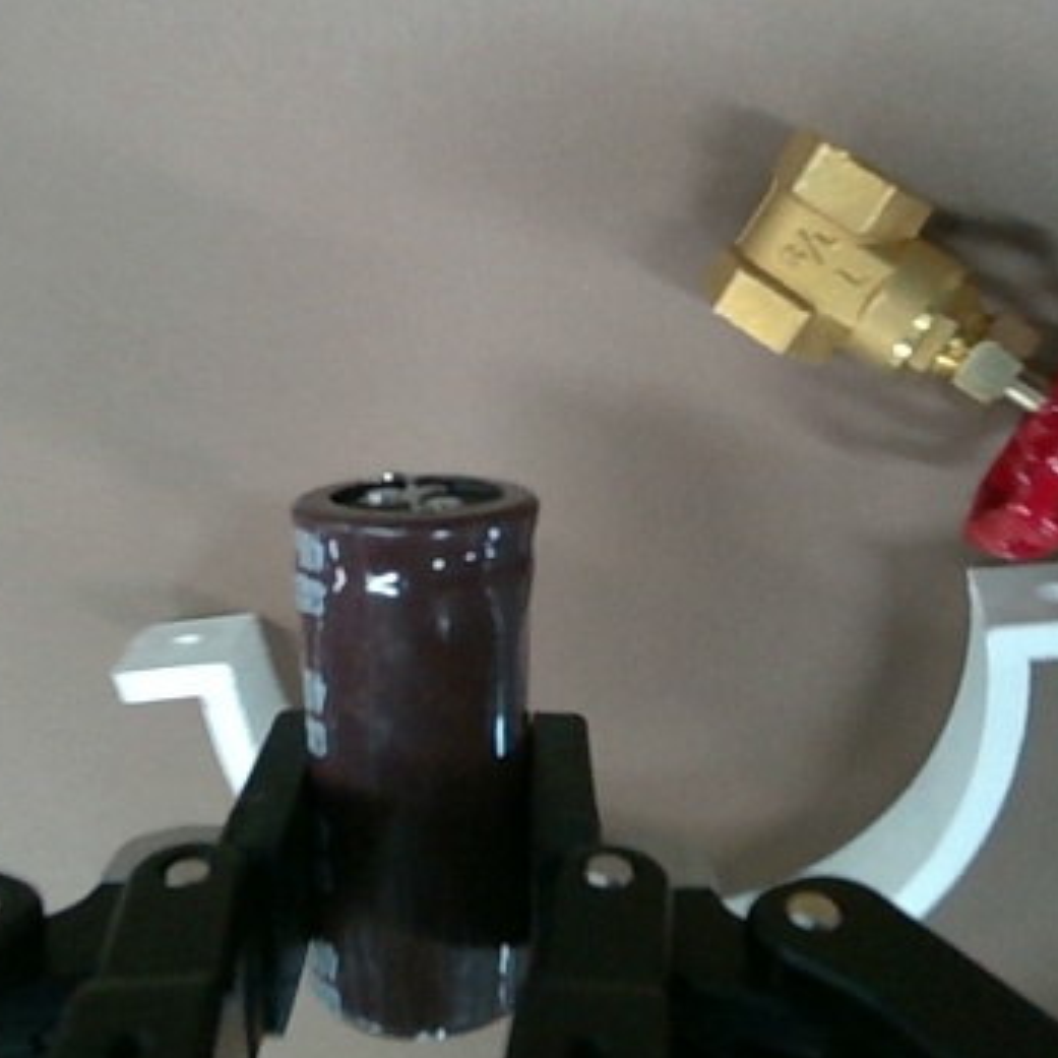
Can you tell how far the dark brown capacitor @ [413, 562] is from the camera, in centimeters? ~13.3 centimeters.
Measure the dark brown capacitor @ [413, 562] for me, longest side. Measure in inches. ~2.6 inches.
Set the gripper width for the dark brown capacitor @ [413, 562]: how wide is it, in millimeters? ~25 millimeters.
